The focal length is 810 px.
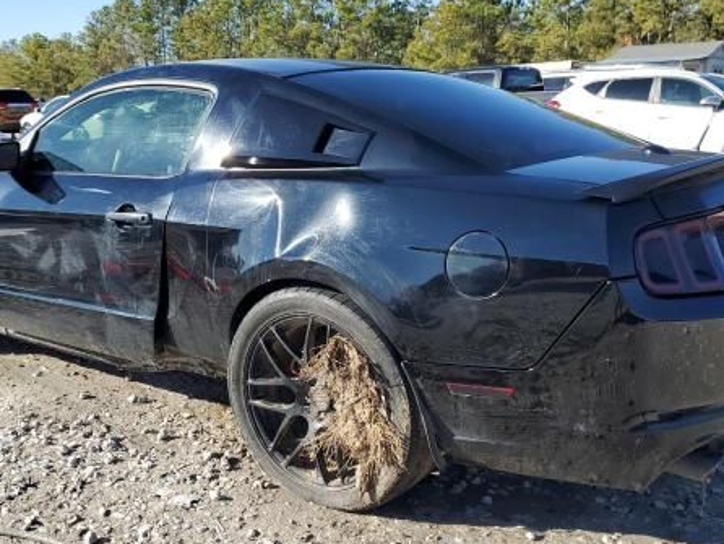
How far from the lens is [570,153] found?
115 inches

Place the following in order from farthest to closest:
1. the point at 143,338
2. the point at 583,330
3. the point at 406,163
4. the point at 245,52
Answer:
the point at 245,52, the point at 143,338, the point at 406,163, the point at 583,330

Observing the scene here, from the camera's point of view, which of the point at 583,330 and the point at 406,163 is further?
the point at 406,163

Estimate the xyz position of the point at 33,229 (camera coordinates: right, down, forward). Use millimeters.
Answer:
(-1502, -193, 3661)

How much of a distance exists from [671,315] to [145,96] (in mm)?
2369

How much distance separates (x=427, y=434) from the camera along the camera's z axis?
8.46 feet

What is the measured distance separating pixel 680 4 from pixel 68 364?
4980 cm

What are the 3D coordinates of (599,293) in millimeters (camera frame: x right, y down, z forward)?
(651, 58, 2242)

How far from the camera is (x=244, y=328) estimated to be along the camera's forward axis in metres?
2.92

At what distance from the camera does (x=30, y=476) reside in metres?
3.10

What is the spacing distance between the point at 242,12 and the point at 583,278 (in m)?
55.6

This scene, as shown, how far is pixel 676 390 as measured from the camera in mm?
2297

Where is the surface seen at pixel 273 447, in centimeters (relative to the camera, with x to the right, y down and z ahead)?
(-33, 65, 299)

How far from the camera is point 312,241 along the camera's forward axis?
2.72 metres

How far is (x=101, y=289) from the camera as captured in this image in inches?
134

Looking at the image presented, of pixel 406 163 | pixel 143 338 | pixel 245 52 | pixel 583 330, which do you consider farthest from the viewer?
pixel 245 52

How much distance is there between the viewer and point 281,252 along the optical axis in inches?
110

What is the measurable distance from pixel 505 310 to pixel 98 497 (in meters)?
1.67

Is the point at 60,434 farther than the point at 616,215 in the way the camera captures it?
Yes

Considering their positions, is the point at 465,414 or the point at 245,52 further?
the point at 245,52

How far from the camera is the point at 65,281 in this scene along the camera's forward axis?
11.6 ft

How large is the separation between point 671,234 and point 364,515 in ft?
4.55

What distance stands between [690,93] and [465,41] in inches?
1317
